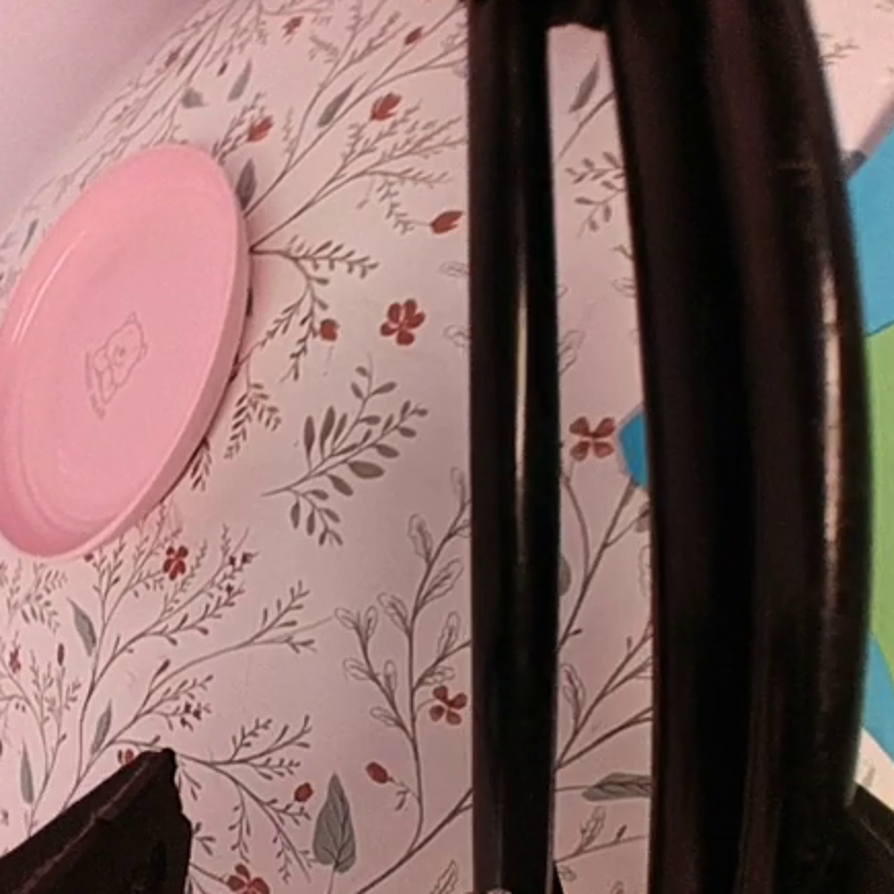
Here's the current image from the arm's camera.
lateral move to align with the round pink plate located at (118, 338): Left by 0.169 metres
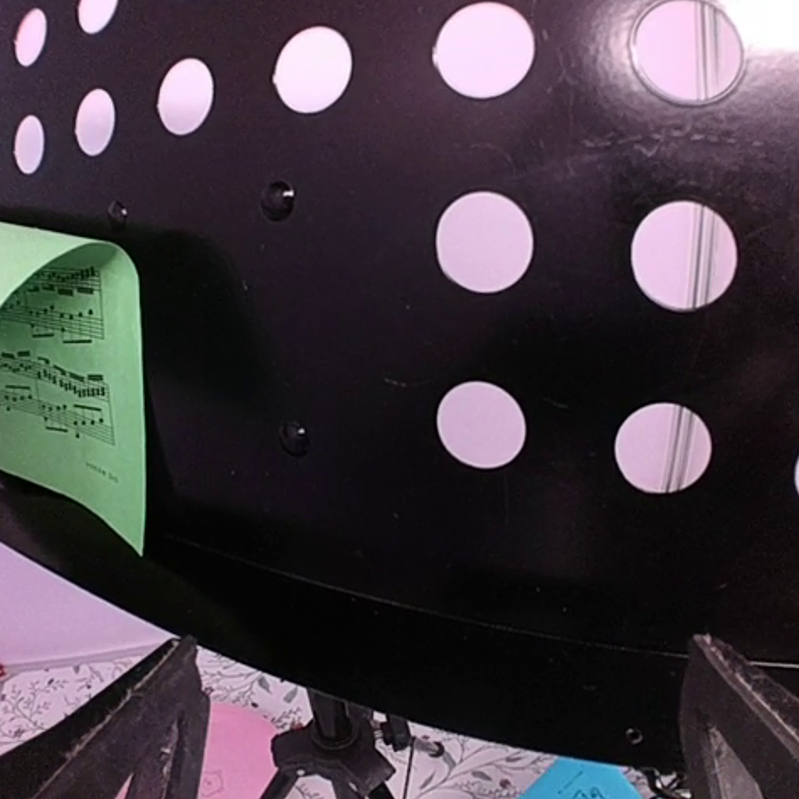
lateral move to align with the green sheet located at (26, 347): Left by 0.169 metres
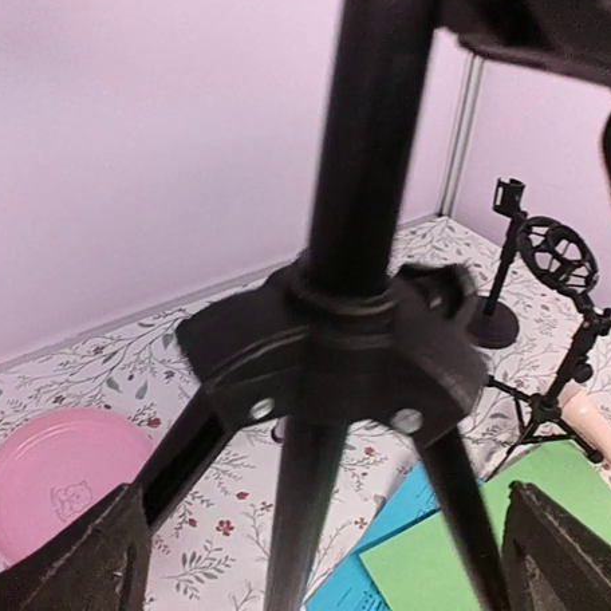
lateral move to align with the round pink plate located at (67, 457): Left by 0.270 metres
